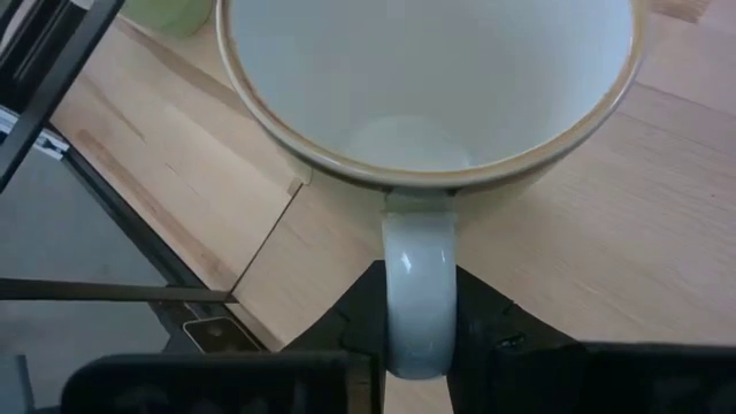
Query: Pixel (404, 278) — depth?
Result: The depth is 8.2 cm.
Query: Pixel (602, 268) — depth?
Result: The depth is 16.8 cm.
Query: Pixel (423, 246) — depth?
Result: The depth is 8.5 cm.
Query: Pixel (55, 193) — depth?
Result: The depth is 39.3 cm.
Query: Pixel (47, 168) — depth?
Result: The depth is 40.6 cm.
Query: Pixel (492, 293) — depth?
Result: The depth is 8.0 cm.
